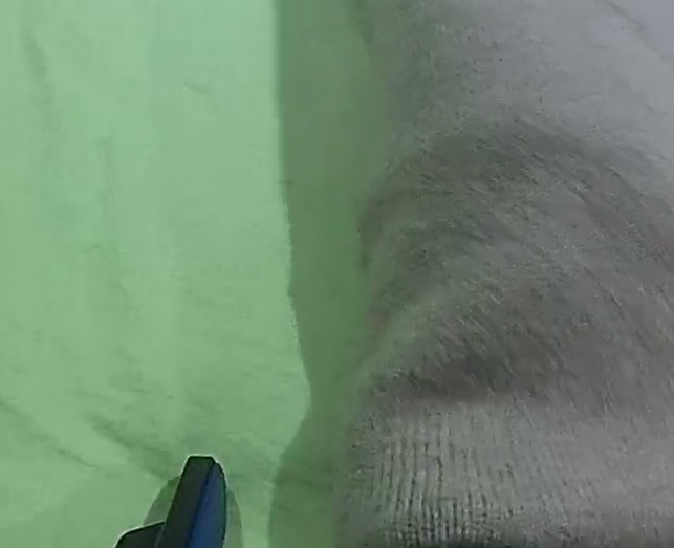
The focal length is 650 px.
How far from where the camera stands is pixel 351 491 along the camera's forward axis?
11.8 centimetres

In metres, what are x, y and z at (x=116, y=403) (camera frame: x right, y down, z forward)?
(-0.048, 0.028, 0.133)

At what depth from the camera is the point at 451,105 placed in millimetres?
144

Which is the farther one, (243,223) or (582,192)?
(243,223)

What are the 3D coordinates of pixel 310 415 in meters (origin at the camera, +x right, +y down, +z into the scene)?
(-0.006, 0.033, 0.147)

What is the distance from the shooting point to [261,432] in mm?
141

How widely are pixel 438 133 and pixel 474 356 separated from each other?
5.2 cm

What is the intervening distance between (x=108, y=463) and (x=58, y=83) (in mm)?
117

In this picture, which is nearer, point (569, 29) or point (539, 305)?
point (539, 305)

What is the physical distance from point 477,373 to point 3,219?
4.68 inches

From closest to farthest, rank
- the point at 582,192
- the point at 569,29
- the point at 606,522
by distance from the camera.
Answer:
the point at 606,522 → the point at 582,192 → the point at 569,29

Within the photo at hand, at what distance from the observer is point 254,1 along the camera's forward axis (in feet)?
0.728

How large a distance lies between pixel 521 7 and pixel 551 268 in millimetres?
81

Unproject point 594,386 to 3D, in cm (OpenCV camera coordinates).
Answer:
(5.1, 2.1, 11.8)

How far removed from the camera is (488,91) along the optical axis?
0.143 m

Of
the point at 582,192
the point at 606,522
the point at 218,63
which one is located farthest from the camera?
the point at 218,63

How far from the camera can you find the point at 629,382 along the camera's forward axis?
120 millimetres

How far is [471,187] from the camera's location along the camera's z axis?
0.135 meters

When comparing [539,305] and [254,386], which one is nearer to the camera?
[539,305]

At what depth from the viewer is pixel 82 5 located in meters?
0.199

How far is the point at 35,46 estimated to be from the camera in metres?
0.183

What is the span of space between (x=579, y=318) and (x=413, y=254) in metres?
0.037
